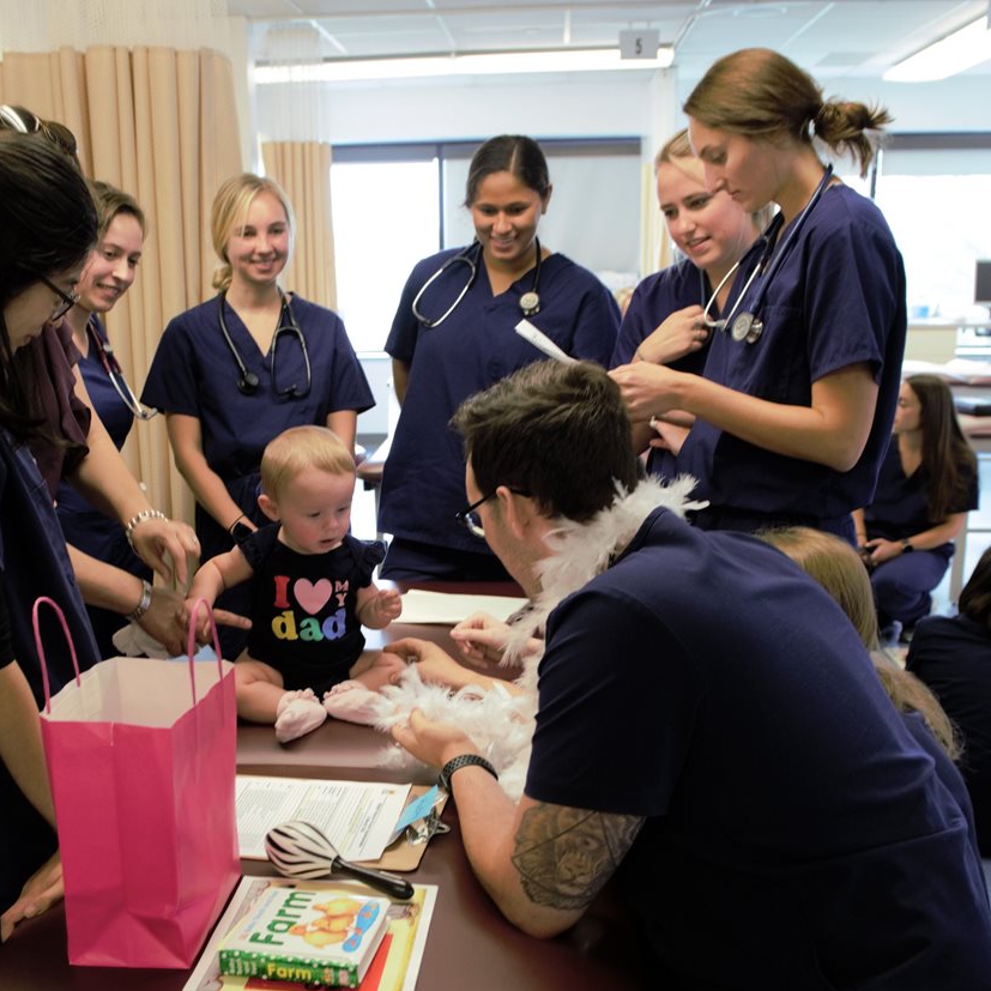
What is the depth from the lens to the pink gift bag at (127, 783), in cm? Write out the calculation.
Edge pixels: (136, 659), (146, 968)
True size across the view ≈ 29.1 cm
Size in pixels = √((146 - 136)² + (968 - 659)²) = 309 px
Focal length ≈ 1120 px
Distance from the camera = focal length · true size / size in pixels = 1120 · 29.1 / 309 = 105.5 cm
